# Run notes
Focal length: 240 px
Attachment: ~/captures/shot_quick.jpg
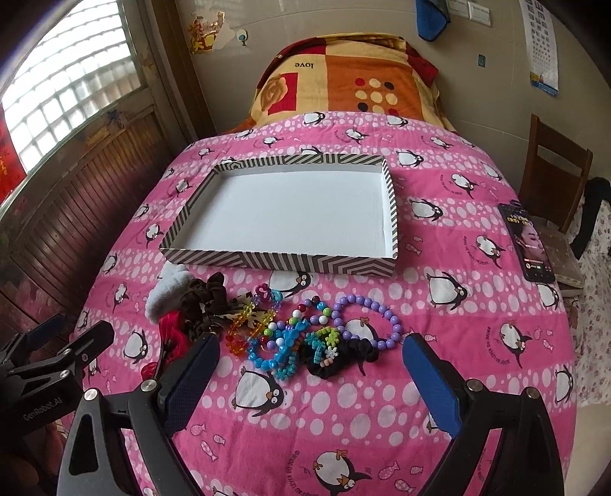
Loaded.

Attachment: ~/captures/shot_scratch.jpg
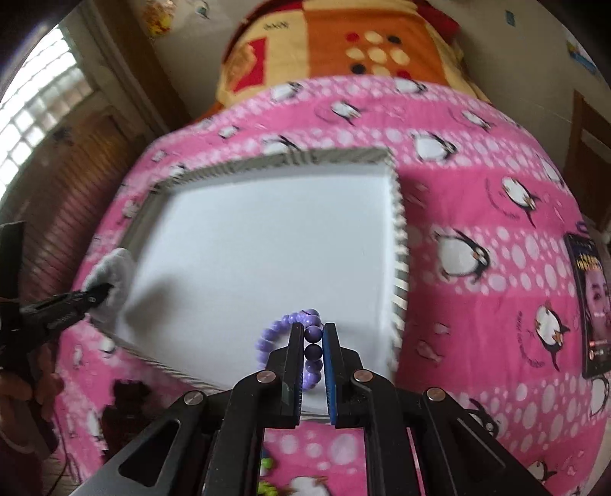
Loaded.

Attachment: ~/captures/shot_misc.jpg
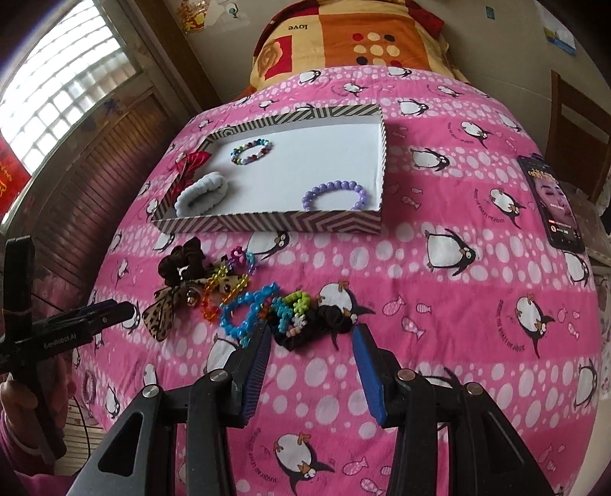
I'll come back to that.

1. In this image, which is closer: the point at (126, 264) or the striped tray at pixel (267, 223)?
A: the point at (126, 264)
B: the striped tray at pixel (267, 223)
B
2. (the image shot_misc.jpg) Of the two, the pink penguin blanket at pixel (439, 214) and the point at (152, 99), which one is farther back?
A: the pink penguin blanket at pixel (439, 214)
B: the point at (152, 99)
B
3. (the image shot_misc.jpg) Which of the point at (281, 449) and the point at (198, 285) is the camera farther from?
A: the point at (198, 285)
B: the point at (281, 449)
A
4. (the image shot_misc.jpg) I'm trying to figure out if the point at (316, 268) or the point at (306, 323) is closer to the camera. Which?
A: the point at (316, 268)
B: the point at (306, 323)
B
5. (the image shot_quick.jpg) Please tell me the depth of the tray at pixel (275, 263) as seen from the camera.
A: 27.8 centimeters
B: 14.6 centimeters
A
